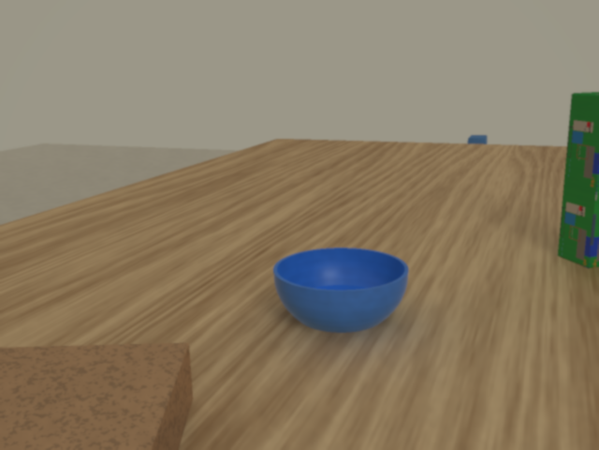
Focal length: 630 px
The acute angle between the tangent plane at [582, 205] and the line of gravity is 0°.
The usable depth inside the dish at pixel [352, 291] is 19 mm.
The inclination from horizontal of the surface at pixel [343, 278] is 60°.
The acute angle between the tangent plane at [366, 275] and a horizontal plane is 67°.
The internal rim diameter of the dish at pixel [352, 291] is 65 mm.
